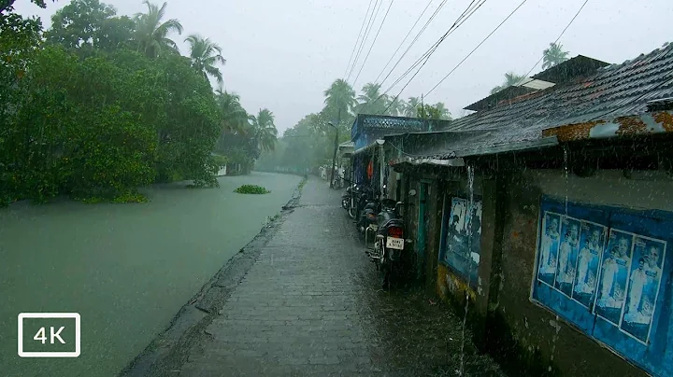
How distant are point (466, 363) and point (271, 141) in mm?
65955

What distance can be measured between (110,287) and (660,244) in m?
7.34

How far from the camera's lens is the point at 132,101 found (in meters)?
20.3

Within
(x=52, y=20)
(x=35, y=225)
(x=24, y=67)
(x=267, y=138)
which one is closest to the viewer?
(x=35, y=225)

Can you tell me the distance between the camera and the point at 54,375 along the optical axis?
399 cm

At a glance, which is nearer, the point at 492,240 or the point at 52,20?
the point at 492,240

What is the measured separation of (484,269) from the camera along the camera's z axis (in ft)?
14.8

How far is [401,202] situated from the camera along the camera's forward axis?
320 inches

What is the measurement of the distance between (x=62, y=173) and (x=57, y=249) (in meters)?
8.81

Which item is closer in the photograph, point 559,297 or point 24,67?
point 559,297

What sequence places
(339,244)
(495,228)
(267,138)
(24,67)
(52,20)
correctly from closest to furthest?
(495,228), (339,244), (24,67), (52,20), (267,138)

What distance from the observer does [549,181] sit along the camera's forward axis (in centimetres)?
358

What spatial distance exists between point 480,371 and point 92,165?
1816 centimetres

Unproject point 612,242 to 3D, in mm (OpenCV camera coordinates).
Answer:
(1955, 380, 2930)

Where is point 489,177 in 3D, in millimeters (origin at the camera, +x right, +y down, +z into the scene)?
(1663, -117, 4504)

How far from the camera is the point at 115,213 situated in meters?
16.3

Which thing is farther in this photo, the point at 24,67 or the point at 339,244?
the point at 24,67

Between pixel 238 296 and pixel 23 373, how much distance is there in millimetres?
2715

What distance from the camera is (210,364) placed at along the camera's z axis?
4016 millimetres

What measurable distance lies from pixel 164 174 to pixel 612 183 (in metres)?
31.7

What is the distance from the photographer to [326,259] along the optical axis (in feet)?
29.2

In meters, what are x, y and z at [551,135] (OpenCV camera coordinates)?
(1.32, -0.33, 2.56)

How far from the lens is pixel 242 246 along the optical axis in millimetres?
11016
